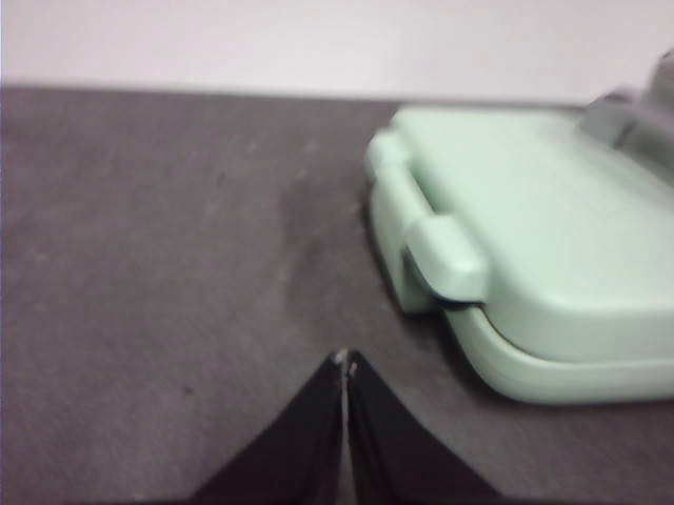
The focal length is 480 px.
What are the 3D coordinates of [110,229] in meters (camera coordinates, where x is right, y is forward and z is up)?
(-0.177, 0.363, 0.018)

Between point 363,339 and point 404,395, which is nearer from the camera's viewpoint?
point 404,395

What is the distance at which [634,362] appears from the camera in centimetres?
21.8

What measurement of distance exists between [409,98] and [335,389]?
669 mm

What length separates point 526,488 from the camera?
0.219 m

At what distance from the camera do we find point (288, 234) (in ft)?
1.242

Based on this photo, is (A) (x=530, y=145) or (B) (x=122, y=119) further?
(B) (x=122, y=119)

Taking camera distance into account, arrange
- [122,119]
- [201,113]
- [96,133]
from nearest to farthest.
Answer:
1. [96,133]
2. [122,119]
3. [201,113]

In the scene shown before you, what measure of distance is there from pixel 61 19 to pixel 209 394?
1.870 feet

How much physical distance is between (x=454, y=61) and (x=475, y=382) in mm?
562

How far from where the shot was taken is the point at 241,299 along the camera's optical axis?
311 mm

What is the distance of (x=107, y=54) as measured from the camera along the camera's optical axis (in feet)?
2.036

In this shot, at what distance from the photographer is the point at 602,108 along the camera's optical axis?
1.095 ft

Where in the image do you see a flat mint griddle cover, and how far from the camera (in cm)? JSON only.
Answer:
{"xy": [527, 231], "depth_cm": 23.8}

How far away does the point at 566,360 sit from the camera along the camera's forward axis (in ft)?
0.695

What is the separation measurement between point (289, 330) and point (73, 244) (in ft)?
0.581

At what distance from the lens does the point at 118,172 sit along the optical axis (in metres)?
0.440

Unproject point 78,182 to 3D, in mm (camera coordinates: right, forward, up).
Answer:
(-232, 419, 62)
